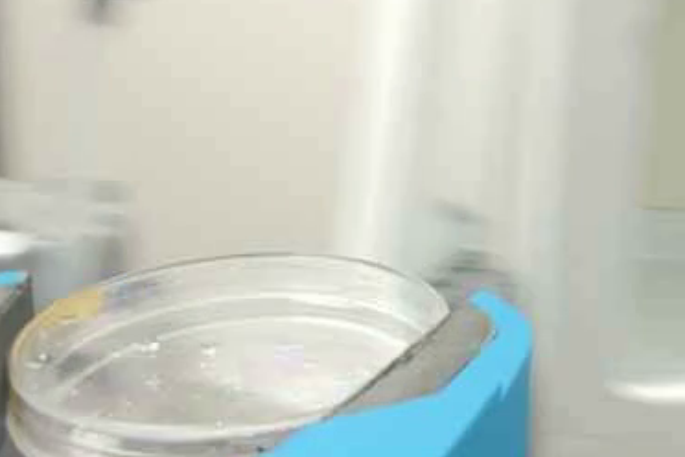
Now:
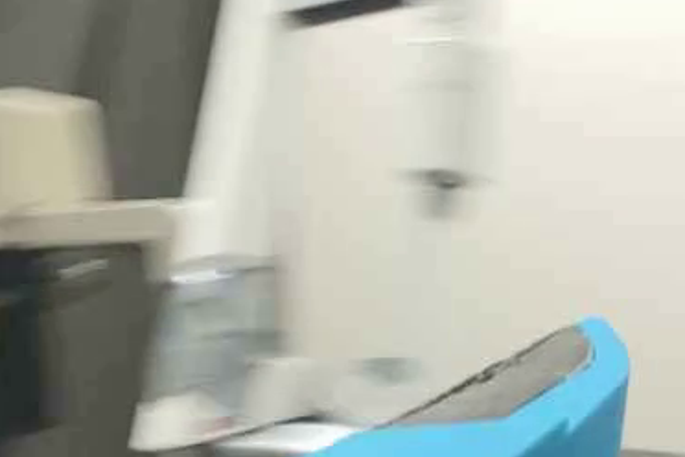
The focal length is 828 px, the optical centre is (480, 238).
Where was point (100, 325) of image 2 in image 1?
out of view
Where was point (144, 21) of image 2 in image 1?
out of view
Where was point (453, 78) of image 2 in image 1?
out of view
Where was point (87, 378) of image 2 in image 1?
out of view
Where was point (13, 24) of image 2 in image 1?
out of view
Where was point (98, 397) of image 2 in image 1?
out of view
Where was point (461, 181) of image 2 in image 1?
out of view
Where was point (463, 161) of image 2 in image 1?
out of view
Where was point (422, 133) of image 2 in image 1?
out of view
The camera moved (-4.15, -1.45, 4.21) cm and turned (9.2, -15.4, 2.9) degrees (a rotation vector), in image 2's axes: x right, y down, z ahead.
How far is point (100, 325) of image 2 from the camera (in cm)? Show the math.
In image 1: out of view, so can't triangulate
Depth by eye ≈ 94.7 cm
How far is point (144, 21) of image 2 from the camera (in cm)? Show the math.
In image 1: out of view, so can't triangulate
Depth by eye ≈ 100.6 cm
